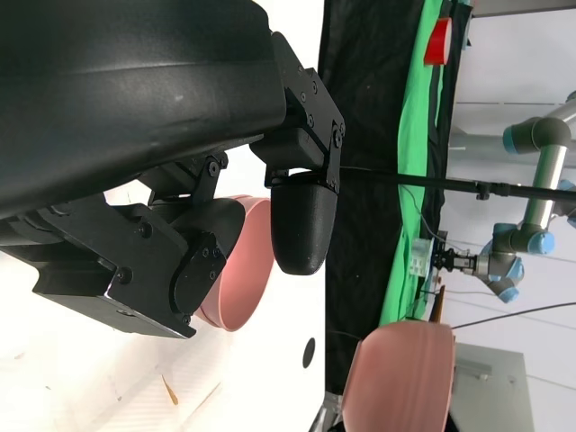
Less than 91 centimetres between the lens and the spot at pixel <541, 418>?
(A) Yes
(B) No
(B)

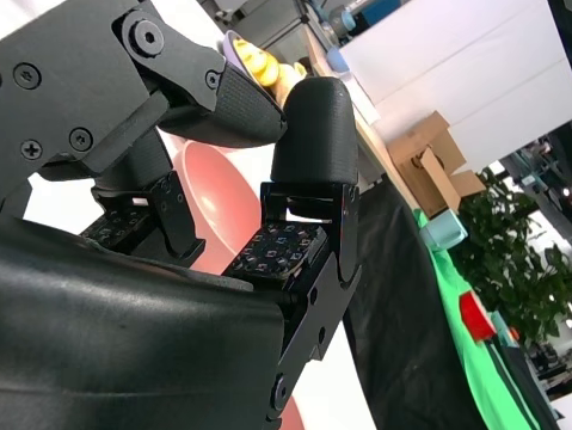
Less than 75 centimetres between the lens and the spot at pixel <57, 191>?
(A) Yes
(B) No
(A)

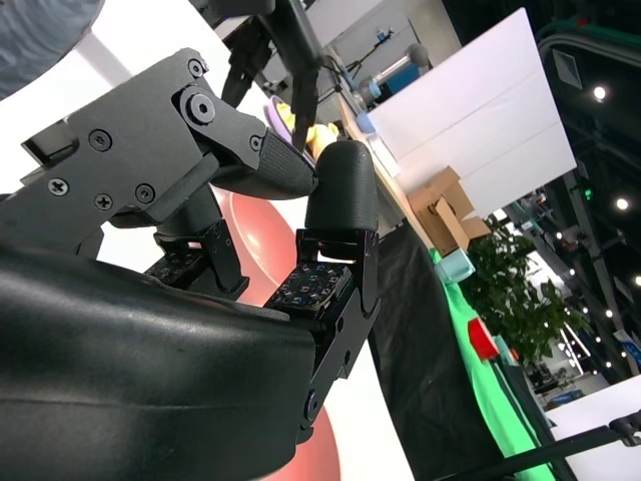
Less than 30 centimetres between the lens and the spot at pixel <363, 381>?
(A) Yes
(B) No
(B)

